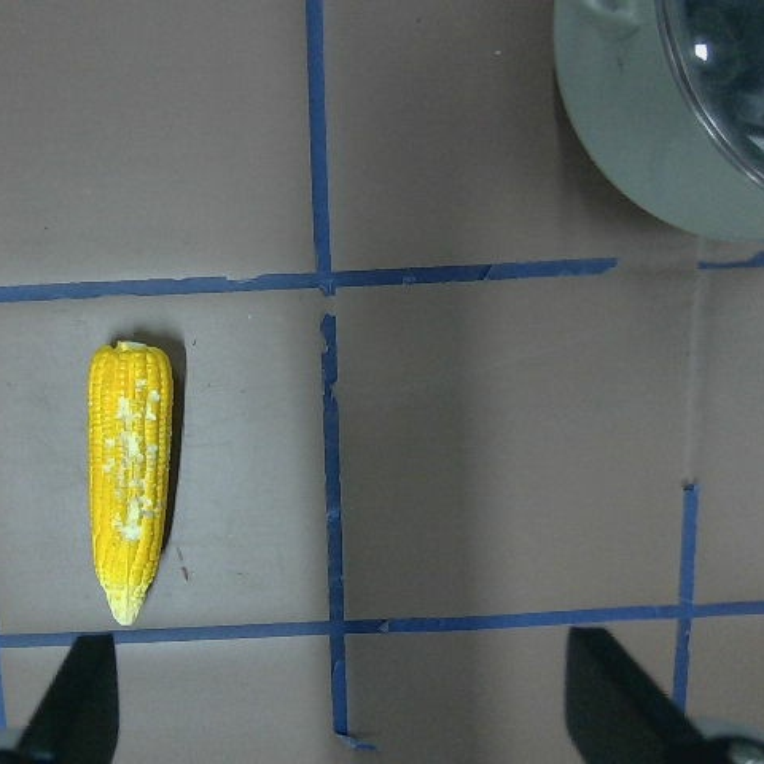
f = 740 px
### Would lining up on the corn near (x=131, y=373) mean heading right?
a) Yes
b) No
b) No

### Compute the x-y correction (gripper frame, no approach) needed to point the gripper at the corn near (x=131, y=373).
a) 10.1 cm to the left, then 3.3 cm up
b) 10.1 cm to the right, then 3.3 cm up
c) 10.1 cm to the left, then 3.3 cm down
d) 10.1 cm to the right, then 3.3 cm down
a) 10.1 cm to the left, then 3.3 cm up

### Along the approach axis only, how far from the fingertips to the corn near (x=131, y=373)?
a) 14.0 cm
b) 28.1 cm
b) 28.1 cm

